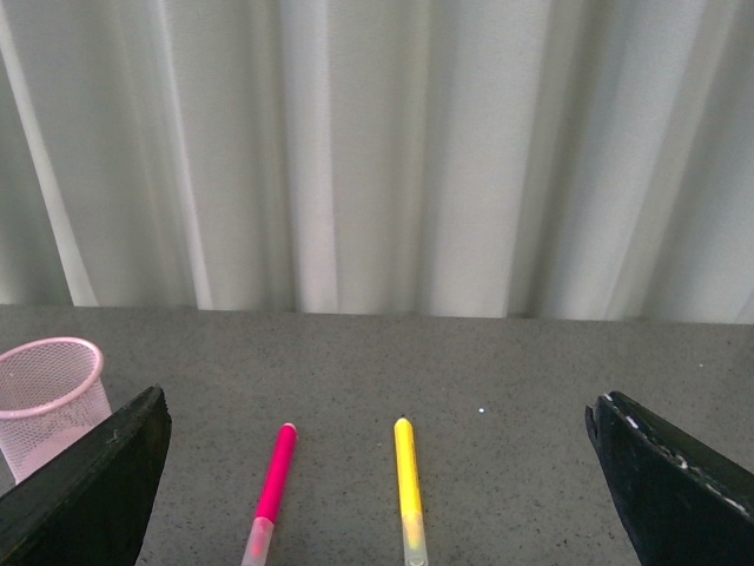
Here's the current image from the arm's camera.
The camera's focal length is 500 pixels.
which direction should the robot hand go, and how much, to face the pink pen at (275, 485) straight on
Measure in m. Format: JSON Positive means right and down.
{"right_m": -0.053, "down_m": 0.261}
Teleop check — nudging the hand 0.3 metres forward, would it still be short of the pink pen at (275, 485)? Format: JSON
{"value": false}
